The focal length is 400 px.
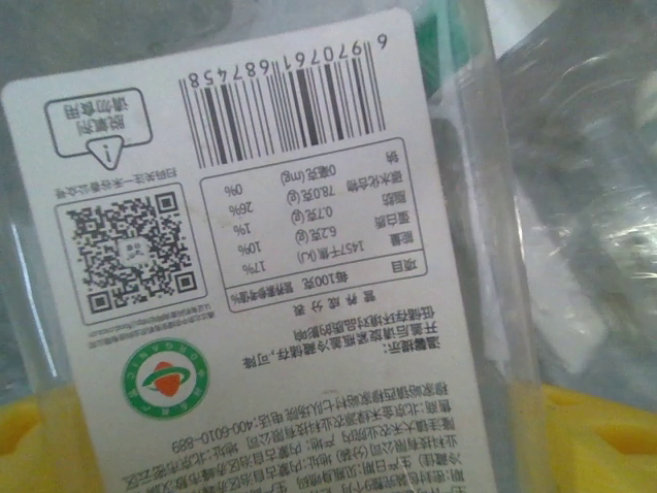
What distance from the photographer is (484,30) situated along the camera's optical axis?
141 millimetres

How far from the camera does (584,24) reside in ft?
0.469

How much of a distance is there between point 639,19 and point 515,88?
0.169 feet

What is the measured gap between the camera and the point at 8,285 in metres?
0.143

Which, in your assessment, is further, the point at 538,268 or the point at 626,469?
the point at 538,268

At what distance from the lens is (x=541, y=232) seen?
14.6cm

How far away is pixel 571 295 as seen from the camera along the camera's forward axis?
14.8 centimetres

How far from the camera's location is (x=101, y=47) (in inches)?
5.58

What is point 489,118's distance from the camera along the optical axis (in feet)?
0.469

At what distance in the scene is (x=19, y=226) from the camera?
0.141 meters

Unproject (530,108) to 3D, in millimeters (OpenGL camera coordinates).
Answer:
(73, 50, -144)

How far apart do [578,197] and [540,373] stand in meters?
0.067

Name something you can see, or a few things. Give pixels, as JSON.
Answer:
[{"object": "clear plastic bottle", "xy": [255, 288]}]

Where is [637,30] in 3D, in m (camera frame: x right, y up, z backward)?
(0.112, 0.078, -0.143)

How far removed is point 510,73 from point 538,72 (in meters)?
0.011

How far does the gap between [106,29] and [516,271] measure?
0.170 m

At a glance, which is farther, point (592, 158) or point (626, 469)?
point (592, 158)
